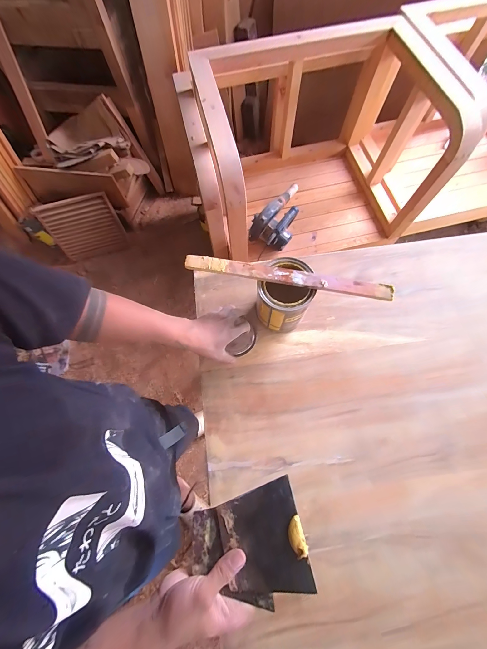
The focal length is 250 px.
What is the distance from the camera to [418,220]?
1.174m

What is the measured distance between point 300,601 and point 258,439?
249mm

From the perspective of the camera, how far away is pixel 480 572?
412 mm

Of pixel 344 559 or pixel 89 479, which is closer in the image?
pixel 89 479

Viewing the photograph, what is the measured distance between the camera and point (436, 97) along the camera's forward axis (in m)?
0.812

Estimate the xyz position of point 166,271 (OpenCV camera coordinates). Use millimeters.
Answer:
(-488, -334, 1590)

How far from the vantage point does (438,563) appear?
0.418 metres

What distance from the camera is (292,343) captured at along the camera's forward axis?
1.770 feet

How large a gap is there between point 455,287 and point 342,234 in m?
0.656

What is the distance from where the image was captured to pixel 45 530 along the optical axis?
0.190 metres

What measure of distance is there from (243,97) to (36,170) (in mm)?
1340

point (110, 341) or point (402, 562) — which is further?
point (110, 341)

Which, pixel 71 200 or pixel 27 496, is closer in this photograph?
pixel 27 496

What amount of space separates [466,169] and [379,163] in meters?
0.553

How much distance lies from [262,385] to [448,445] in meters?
0.363

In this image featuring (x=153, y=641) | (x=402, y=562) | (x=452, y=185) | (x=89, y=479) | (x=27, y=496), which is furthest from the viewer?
(x=452, y=185)

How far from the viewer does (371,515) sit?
437mm

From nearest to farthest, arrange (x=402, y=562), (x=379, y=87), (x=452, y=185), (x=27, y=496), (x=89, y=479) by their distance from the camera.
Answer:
(x=27, y=496)
(x=89, y=479)
(x=402, y=562)
(x=379, y=87)
(x=452, y=185)

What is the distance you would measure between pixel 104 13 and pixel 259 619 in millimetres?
2055

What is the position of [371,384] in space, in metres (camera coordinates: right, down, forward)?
(0.261, 0.121, 0.509)

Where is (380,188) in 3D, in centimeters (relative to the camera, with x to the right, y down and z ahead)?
(64.5, -64.0, 118.3)

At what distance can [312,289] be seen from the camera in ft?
1.441

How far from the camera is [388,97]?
1141mm
